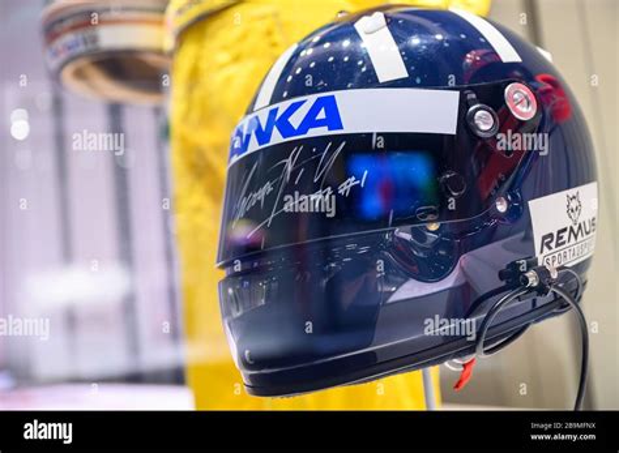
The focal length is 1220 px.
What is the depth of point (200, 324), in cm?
109.4
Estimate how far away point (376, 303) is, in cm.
90.0
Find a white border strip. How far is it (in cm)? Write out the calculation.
Position in the image: (353, 115)
Endpoints: (235, 128), (457, 105)
Size in the image = √((457 - 235)² + (128 - 105)²) = 223 px
Physical size ≈ 16.6 cm
Depth = focal length · physical size / size in the image = 1220 · 16.6 / 223 = 90.8 cm
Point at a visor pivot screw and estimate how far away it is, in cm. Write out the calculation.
Position in the image: (520, 101)
Endpoints: (511, 84), (529, 119)
Size in the image = √((529 - 511)² + (119 - 84)²) = 39 px
Physical size ≈ 3.0 cm
Depth = focal length · physical size / size in the image = 1220 · 3.0 / 39 = 93.8 cm
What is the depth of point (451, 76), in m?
0.915
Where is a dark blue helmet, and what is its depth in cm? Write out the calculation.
Position in the image: (398, 200)
Endpoints: (234, 354), (547, 56)
Size in the image = √((547 - 234)² + (354 - 56)²) = 432 px
Physical size ≈ 32.3 cm
Depth = focal length · physical size / size in the image = 1220 · 32.3 / 432 = 91.2 cm
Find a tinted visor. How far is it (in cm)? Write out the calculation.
Position in the image: (365, 165)
Endpoints: (226, 193), (537, 125)
Size in the image = √((537 - 226)² + (193 - 125)²) = 318 px
Physical size ≈ 23.6 cm
Depth = focal length · physical size / size in the image = 1220 · 23.6 / 318 = 90.5 cm
